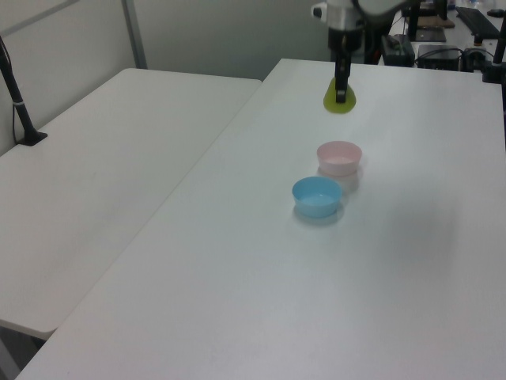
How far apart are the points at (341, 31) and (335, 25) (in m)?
0.036
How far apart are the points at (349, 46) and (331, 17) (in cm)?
7.5
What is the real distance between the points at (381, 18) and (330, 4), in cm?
15.4
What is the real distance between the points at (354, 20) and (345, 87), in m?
0.146
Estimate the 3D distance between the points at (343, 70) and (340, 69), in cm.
0.8
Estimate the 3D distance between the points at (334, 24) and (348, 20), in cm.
3.0
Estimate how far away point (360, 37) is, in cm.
105.9
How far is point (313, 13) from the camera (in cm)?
108.9
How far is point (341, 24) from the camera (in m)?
1.019
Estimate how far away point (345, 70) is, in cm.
105.9
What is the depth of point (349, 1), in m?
0.987
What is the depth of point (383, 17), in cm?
89.8
